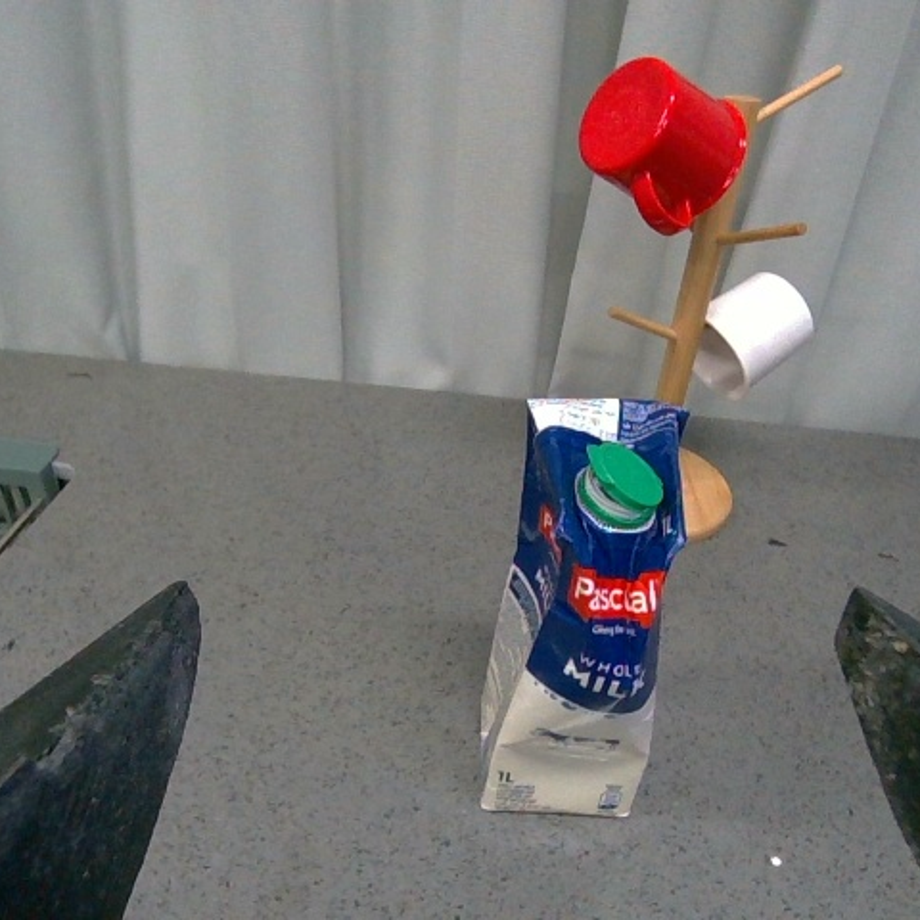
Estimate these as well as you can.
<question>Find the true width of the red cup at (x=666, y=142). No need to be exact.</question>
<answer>It's about 9cm across.</answer>
